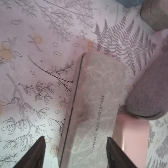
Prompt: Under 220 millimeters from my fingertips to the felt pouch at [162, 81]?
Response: Yes.

